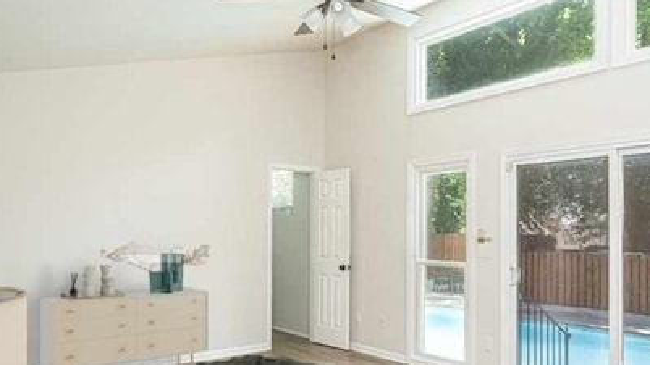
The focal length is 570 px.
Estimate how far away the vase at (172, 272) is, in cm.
550.4
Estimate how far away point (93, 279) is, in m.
4.96
